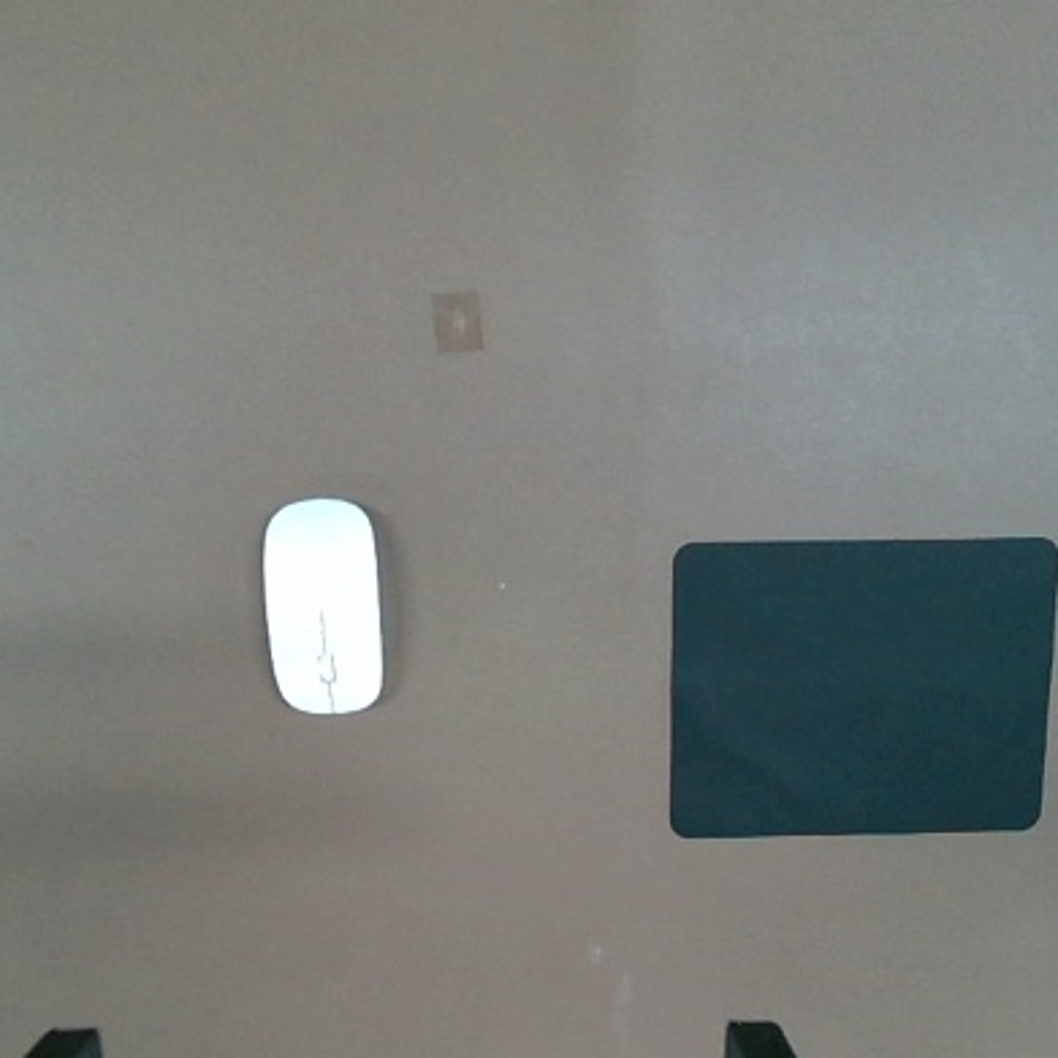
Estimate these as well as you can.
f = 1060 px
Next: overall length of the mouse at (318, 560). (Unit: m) 0.111 m.
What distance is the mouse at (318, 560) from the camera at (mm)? I'd say 539 mm.
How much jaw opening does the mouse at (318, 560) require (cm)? Something like 5.7 cm.
